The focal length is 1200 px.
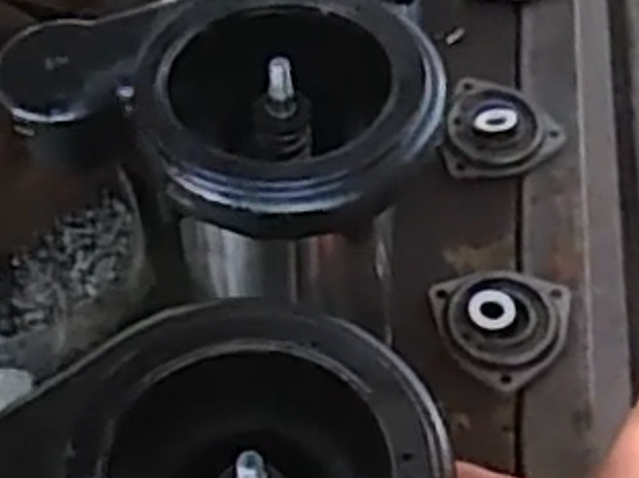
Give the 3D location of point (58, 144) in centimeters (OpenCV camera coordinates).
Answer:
(-10.2, -3.7, 46.7)

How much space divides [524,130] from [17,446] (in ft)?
1.277

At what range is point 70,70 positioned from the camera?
1.498 feet

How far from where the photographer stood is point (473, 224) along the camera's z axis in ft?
2.123

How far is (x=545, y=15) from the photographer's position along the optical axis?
740mm

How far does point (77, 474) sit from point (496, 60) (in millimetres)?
448

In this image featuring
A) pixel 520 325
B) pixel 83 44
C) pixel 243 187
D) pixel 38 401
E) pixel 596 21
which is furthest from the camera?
pixel 596 21

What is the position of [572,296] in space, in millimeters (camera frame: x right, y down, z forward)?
(128, 29, 611)

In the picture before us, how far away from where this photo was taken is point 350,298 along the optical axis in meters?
0.599

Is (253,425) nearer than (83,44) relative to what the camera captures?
Yes

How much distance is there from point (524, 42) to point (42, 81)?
368 mm

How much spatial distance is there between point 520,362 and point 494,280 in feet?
0.152

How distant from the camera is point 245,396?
1.334 ft

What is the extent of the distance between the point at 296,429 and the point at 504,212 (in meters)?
0.286

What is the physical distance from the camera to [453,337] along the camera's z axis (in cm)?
58.9

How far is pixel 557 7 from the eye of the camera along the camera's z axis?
2.439ft

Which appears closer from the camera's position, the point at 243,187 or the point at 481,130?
the point at 243,187

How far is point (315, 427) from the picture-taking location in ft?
1.313

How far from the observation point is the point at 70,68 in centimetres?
45.8

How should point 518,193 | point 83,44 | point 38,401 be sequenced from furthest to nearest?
point 518,193 > point 83,44 > point 38,401

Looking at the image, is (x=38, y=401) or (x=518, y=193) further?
(x=518, y=193)

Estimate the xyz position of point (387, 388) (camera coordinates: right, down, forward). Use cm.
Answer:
(2.1, 4.6, 36.8)

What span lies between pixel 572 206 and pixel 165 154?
0.292m
